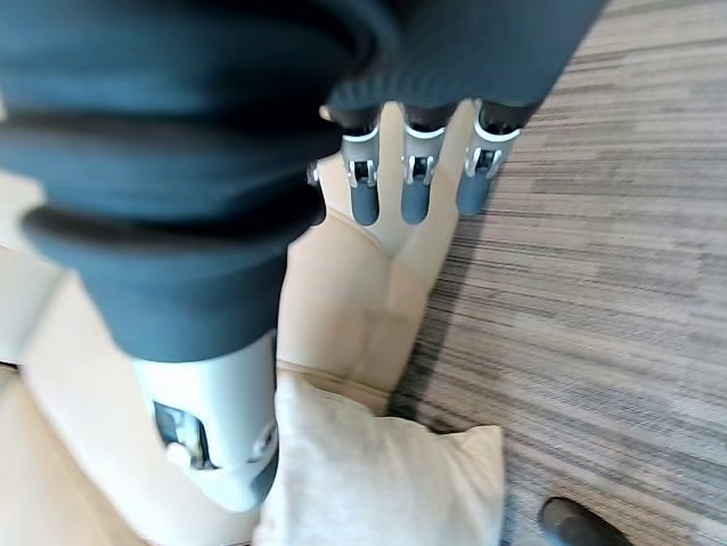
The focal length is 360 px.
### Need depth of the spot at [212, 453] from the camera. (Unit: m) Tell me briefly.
The camera sees the spot at [212, 453] at a depth of 0.079 metres.

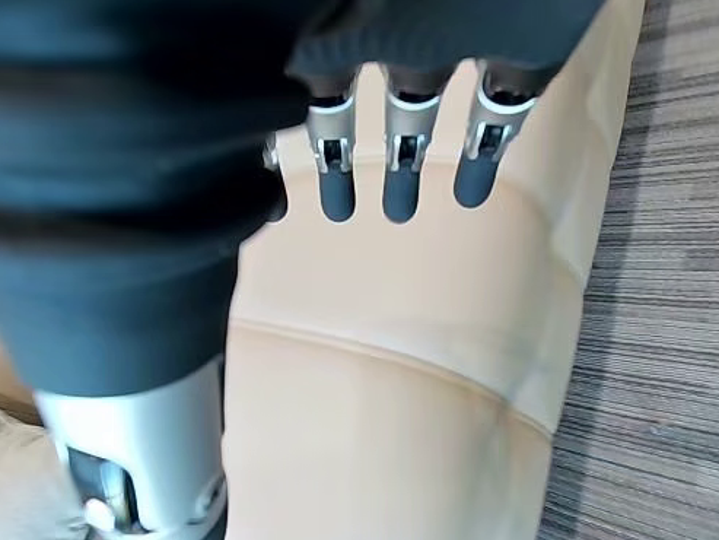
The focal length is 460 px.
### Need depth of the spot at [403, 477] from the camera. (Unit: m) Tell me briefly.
The camera sees the spot at [403, 477] at a depth of 0.311 metres.

